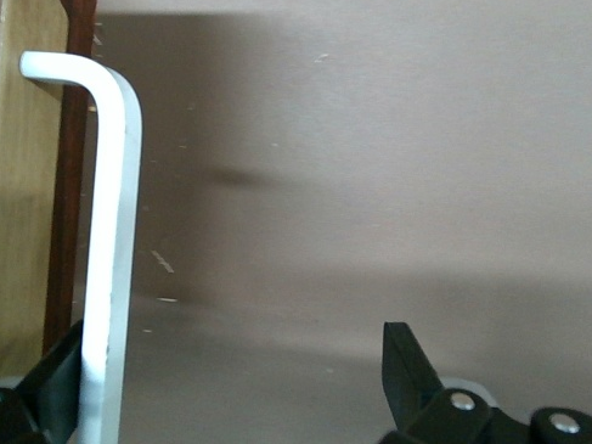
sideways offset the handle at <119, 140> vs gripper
3.1 centimetres to the left

